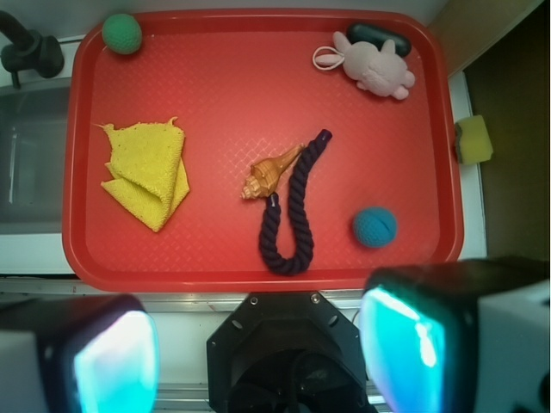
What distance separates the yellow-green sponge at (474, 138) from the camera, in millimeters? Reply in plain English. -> 297mm, roughly.
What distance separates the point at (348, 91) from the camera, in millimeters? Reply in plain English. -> 317mm, roughly.
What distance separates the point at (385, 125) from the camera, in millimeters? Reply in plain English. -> 314mm, roughly.
